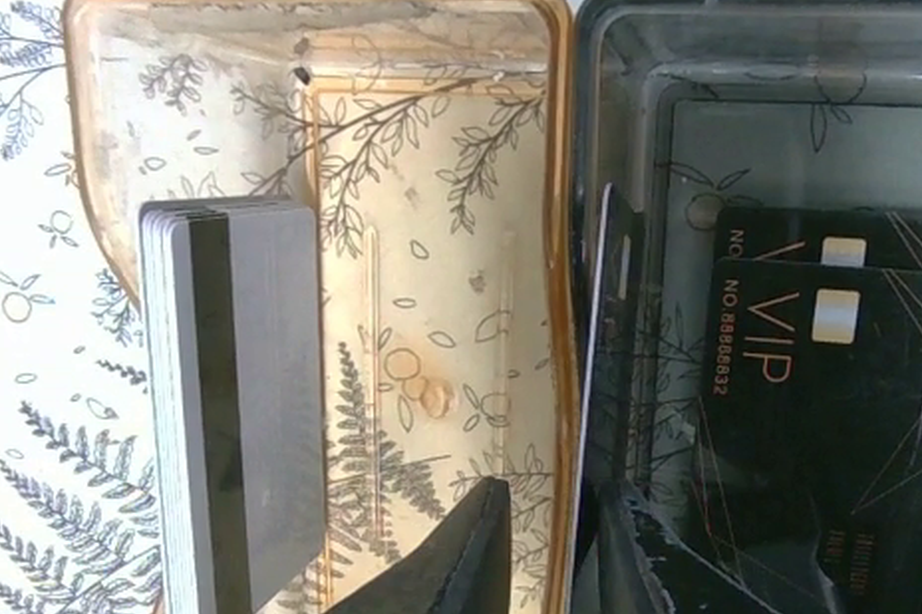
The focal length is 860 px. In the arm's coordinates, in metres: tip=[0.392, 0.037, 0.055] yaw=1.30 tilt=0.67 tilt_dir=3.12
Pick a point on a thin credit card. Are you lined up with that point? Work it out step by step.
Thin credit card: at (837, 340)
Going straight down, the gripper lands at: (597, 417)
Offset right in the picture ≈ 0.051 m
Offset up in the picture ≈ 0.020 m
Picture right, in the arm's axes = (cos(yaw), sin(yaw)) = (cos(1.30), sin(1.30)) = (0.267, 0.964)
Picture up, in the arm's axes = (-sin(yaw), cos(yaw)) = (-0.964, 0.267)
Move = offset right × picture right + offset up × picture up = 0.051 × (0.267, 0.964) + 0.020 × (-0.964, 0.267) = (-0.006, 0.055) m
New position = tip + move = (0.392, 0.037) + (-0.006, 0.055) = (0.386, 0.092) m
Length of the move = √((-0.006)² + 0.055²) = 0.055 m
Lined up (within 0.02 m)? 0.055 ≥ 0.02, so no
